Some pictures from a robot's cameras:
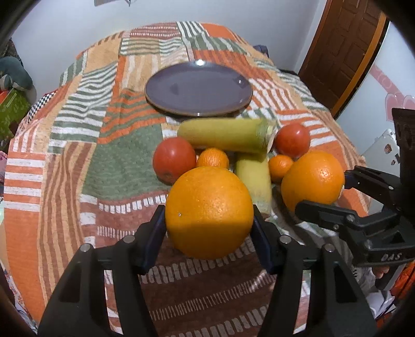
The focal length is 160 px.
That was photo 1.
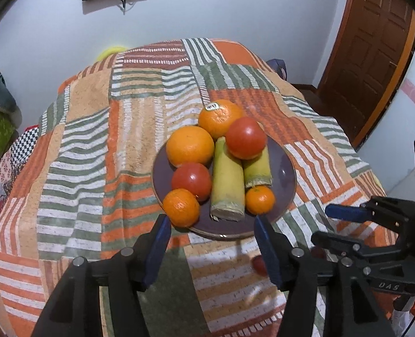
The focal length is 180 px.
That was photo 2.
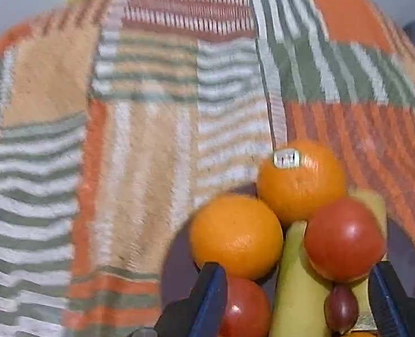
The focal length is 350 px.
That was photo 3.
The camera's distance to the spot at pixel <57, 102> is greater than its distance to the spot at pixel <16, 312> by 0.143 m.
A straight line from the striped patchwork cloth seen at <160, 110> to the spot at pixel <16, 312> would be 0.240 m long.
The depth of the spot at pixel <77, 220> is 0.284 m.
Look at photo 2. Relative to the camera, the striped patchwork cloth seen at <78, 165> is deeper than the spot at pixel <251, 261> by 0.078 m.
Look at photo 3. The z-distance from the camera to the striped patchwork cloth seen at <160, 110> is 0.365 m.
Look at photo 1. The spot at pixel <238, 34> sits 1.097 m from the camera.
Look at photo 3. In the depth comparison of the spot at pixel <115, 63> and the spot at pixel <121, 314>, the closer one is the spot at pixel <121, 314>.
